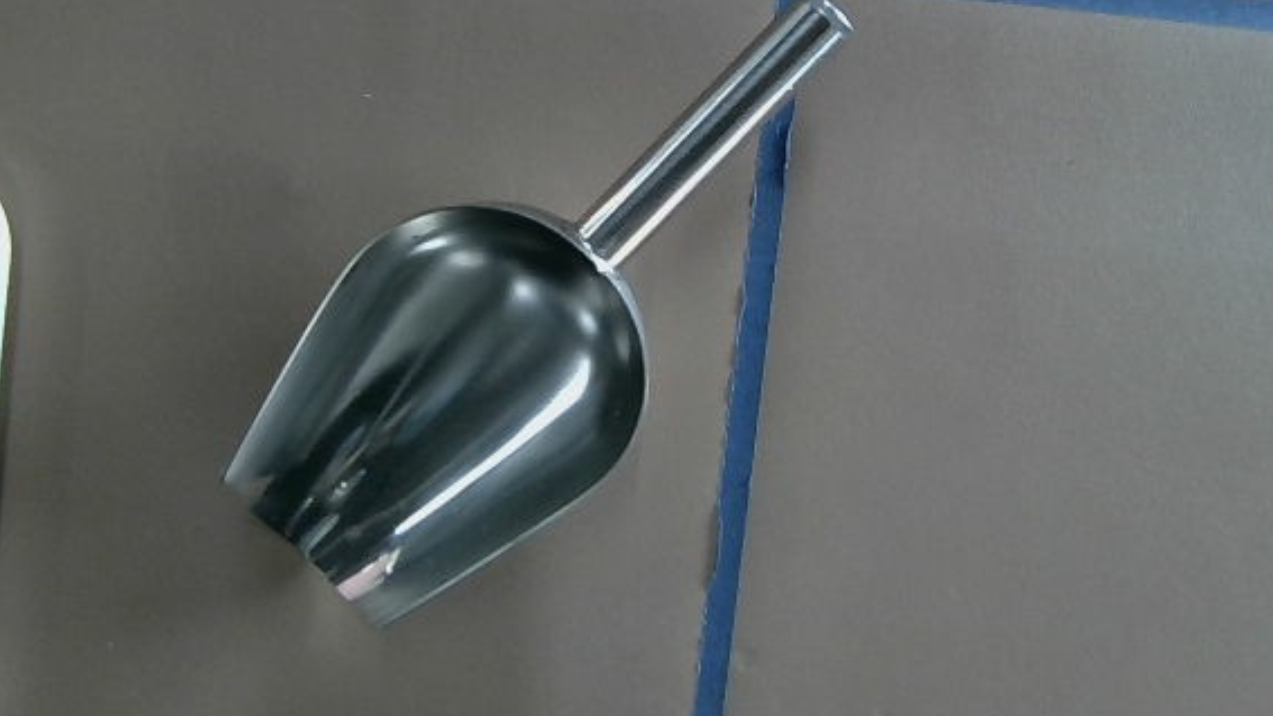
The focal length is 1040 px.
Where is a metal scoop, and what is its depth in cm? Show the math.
Position in the image: (461, 387)
Endpoints: (299, 546), (836, 9)
Span in pixels = sqrt((836 - 299)^2 + (546 - 9)^2) = 759 px
Real span ≈ 23.4 cm
Distance from the camera = focal length * real span / span in pixels = 1040 * 23.4 / 759 = 32.1 cm
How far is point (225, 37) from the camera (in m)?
0.34
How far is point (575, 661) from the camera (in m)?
0.35
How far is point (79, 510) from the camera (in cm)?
34.8
